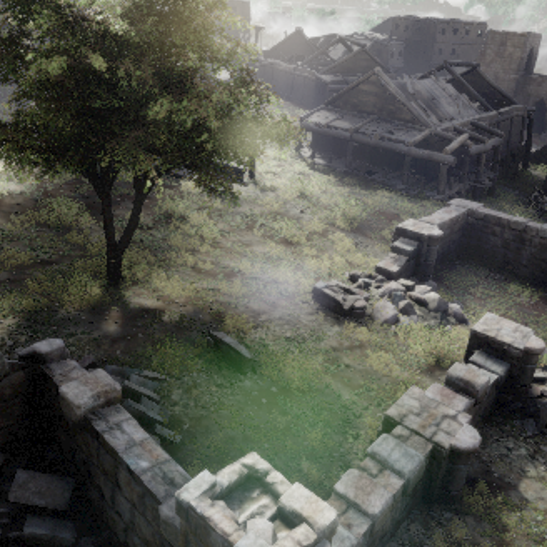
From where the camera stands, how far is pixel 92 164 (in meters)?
14.2

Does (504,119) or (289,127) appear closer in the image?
(289,127)

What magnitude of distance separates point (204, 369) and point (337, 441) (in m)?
3.56

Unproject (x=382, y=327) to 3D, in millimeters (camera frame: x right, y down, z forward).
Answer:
(3375, 1580, 16905)

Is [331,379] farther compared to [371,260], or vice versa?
[371,260]

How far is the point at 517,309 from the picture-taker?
20.2m

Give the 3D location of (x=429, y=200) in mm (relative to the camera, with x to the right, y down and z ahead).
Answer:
(9130, -4354, 31029)

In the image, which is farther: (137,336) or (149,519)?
(137,336)

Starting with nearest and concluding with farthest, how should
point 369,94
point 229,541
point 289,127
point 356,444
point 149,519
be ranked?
point 229,541, point 149,519, point 356,444, point 289,127, point 369,94

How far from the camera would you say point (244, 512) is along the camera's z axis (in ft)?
21.6

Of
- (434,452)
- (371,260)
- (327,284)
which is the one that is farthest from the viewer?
(371,260)

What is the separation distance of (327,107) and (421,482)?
102 feet

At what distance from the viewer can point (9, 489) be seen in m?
8.81

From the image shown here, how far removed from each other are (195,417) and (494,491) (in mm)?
6317

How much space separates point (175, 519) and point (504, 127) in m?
40.3

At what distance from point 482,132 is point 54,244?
31.0 meters

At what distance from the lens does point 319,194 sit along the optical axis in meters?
27.0

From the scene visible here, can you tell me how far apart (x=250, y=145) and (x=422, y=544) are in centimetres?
1024

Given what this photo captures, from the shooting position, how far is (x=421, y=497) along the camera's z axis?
36.0 feet

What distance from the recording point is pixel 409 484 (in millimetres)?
9616

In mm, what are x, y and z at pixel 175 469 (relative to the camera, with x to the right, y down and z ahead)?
(-1374, 2699, 7943)

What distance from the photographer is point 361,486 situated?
9.27 meters

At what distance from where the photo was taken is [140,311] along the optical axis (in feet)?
49.5
